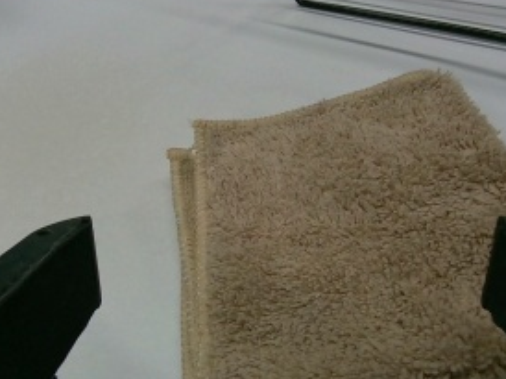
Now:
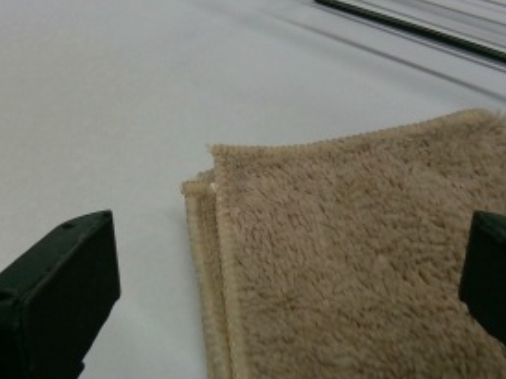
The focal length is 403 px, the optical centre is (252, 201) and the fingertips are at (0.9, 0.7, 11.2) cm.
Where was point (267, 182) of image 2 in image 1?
[238, 146]
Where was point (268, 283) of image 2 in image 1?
[232, 220]
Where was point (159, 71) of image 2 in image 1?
[164, 75]
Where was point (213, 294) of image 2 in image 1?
[187, 232]
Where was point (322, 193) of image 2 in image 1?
[282, 149]
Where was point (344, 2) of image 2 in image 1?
[324, 2]
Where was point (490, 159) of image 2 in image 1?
[430, 109]
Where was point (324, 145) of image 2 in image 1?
[288, 113]
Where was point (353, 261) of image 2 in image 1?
[302, 197]
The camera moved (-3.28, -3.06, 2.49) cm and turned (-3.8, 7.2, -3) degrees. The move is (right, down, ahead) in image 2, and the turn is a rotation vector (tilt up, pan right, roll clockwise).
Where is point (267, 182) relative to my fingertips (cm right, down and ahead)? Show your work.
In image 1: (238, 146)
Lens distortion: small
With the camera's turn undone = (238, 146) rotated by (3.8, -7.2, 3) degrees = (190, 116)
Shift in x = 190 - 267 = -77 px
Pixels from centre = 190 - 252 = -62 px
Depth = (focal length · move right - pixels from centre · move ahead) / shift = (403 · (-3.28) - (-62) · 2.49) / (-77) = (-1321.84 - (-154.38)) / (-77) = -1167.46 / (-77) = 15.2 cm
Right of the camera = (x - centre x) · depth / focal length = (267 - 252) · 15.2 / 403 = 0.6 cm
Down from the camera = (y - centre y) · depth / focal length = (182 - 201) · 15.2 / 403 = -0.7 cm
From the fingertips = (right, down, depth) - fingertips = (0.6, -0.7, 15.2) - (0.9, 0.7, 11.2) = (-0.3, -1.4, 4.0) cm
Between the fingers? no
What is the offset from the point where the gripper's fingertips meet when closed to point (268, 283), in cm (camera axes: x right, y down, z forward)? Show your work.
In image 1: (232, 220)
Lens distortion: small
With the camera's turn undone = (232, 220) rotated by (3.8, -7.2, 3) degrees = (180, 191)
Shift in y = 191 - 283 = -92 px
Pixels from centre = 191 - 201 = -10 px
Depth = (focal length · move down - pixels from centre · move ahead) / shift = (403 · (-3.06) - (-10) · 2.49) / (-92) = (-1233.18 - (-24.9)) / (-92) = -1208.28 / (-92) = 13.1 cm
Right of the camera = (x - centre x) · depth / focal length = (268 - 252) · 13.1 / 403 = 0.5 cm
Down from the camera = (y - centre y) · depth / focal length = (283 - 201) · 13.1 / 403 = 2.7 cm
From the fingertips = (right, down, depth) - fingertips = (0.5, 2.7, 13.1) - (0.9, 0.7, 11.2) = (-0.4, 2.0, 1.9) cm
Between the fingers? no
